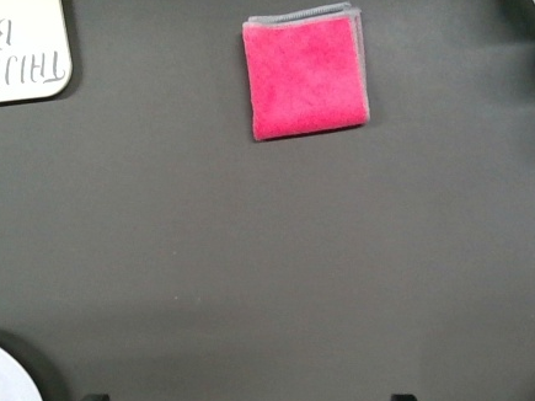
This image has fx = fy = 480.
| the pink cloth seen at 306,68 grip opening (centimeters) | 11.8 |
